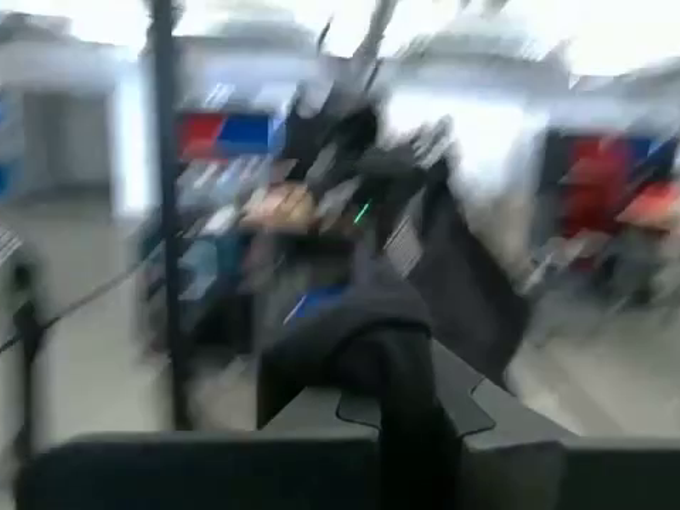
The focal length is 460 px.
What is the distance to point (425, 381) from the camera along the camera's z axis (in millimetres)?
72

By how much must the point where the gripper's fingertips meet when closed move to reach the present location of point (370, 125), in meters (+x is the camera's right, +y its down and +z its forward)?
(0.022, -0.160, 0.389)

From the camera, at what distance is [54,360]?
2976 mm

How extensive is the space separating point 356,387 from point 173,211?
624 mm

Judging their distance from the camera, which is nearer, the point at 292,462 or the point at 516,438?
the point at 292,462

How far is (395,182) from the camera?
0.422 metres

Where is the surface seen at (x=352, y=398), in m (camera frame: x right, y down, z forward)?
(0.002, 0.021, 0.066)

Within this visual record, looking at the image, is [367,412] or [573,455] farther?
[367,412]

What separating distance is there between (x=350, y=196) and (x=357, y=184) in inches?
0.59

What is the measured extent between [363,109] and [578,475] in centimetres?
48.7

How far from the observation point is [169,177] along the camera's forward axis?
626mm

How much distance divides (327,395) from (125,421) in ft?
8.809

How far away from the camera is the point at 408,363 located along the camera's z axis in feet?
0.238

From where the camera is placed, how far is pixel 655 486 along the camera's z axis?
3.5 centimetres

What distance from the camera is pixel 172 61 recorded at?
58.5cm

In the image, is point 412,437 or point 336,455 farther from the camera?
point 412,437

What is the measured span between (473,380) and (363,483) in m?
0.042

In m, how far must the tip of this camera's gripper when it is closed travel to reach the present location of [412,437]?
0.043

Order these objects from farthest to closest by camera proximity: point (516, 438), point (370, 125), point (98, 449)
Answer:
point (370, 125) → point (516, 438) → point (98, 449)

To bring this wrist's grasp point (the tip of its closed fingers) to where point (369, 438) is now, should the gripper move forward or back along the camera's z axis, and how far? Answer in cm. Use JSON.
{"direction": "back", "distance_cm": 7.4}

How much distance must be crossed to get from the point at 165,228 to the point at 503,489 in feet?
2.152

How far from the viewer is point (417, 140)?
499mm

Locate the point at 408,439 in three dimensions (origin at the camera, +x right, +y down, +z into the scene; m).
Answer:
(0.010, 0.027, 0.067)

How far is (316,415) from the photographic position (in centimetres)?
6.1

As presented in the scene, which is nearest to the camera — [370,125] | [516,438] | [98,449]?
[98,449]

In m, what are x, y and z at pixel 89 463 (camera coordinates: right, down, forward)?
(-0.019, 0.016, 0.035)
